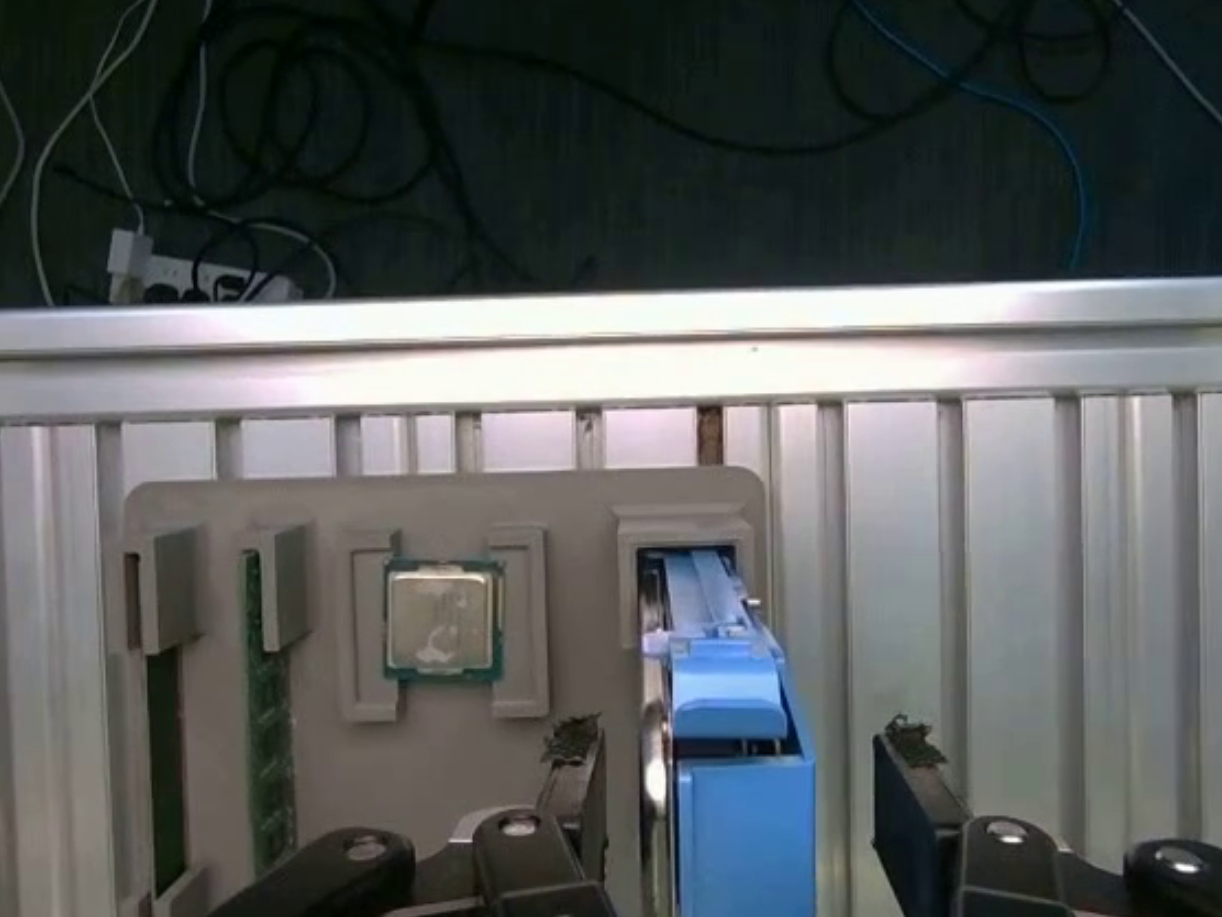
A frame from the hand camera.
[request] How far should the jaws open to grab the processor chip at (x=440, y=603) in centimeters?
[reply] 3.5 centimeters
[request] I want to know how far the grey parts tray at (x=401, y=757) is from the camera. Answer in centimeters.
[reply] 27.8 centimeters
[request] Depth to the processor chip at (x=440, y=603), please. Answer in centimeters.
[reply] 26.5 centimeters
